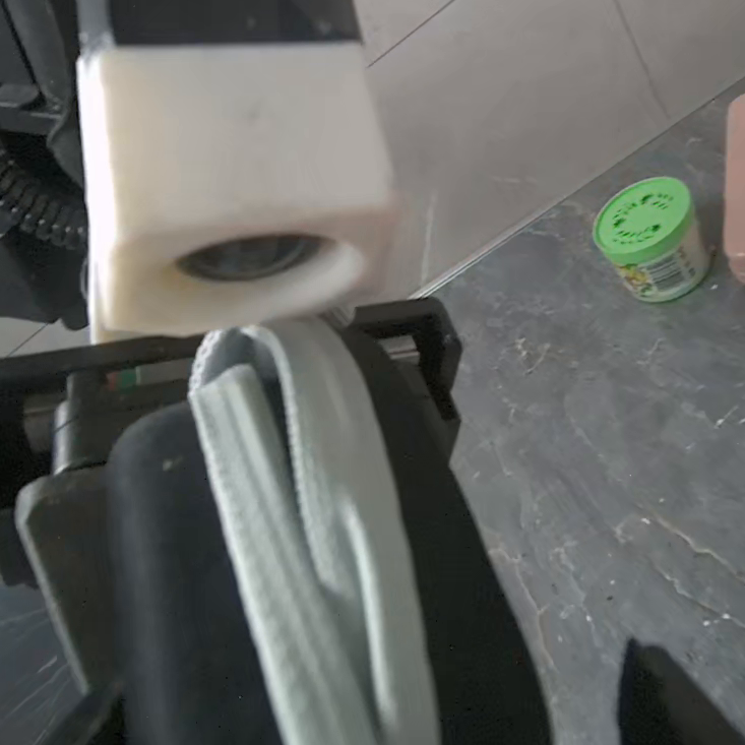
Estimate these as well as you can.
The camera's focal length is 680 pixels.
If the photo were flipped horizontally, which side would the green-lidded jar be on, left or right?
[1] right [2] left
2

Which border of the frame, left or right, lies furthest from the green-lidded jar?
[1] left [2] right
1

